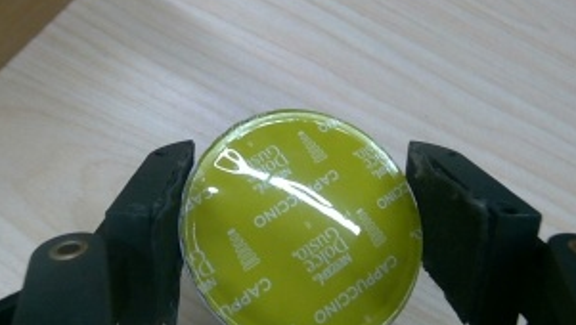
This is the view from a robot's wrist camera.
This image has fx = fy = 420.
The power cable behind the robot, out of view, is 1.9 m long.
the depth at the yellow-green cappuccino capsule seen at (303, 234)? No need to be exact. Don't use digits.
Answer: eight centimetres
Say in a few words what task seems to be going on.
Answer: Gripping a coffee capsule
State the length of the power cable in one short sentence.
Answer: The power cable is 1.9 m long.
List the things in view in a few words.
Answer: Coffee capsule, gripper fingers, wooden surface
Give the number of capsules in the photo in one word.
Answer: One
